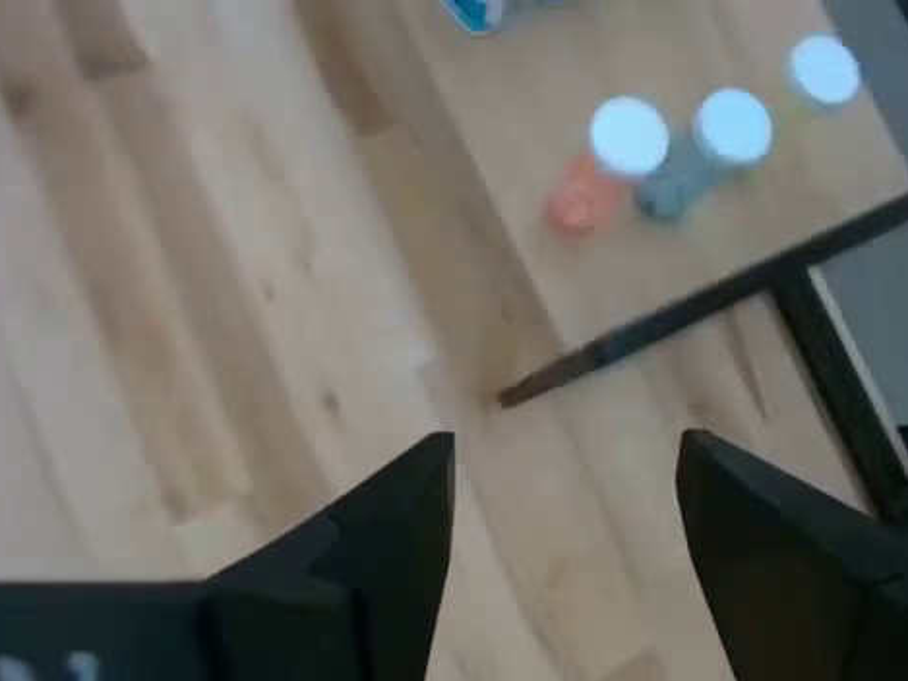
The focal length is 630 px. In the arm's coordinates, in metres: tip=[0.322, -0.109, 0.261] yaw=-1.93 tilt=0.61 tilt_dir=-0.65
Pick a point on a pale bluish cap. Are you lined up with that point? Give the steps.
Pale bluish cap: pixel (628, 134)
Spot straight below the gripper: (437, 484)
Offset right in the picture: about 0.041 m
Offset up in the picture: about 0.107 m
Picture right, in the arm's axes = (cos(yaw), sin(yaw)) = (cos(-1.93), sin(-1.93)) = (-0.352, -0.936)
Picture up, in the arm's axes = (-sin(yaw), cos(yaw)) = (0.936, -0.352)
Move = offset right * picture right + offset up * picture up = 0.041 * (-0.352, -0.936) + 0.107 * (0.936, -0.352) = (0.086, -0.076) m
New position = tip + move = (0.322, -0.109) + (0.086, -0.076) = (0.408, -0.185) m
Length of the move = sqrt(0.086^2 + (-0.076)^2) = 0.115 m
Lined up (within 0.02 m)? 0.115 >= 0.02, so no
